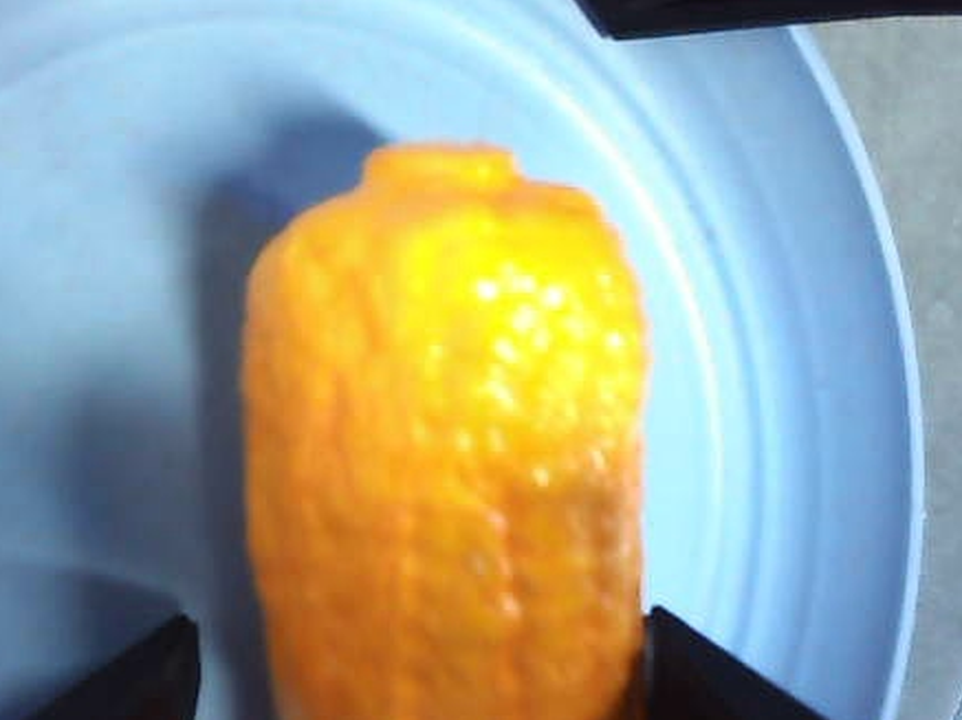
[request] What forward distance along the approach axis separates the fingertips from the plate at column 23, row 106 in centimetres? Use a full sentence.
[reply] Ignoring sideways offset, the plate is ahead of the fingertips along the gripper's pointing direction by 1.7 centimetres.
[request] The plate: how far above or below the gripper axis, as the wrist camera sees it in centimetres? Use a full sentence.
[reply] In the end effector's frame, the plate's up/down displacement from the approach line is 6.2 centimetres up.
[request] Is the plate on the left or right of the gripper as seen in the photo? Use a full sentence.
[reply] With the gripper as reference, the plate sits to the left.
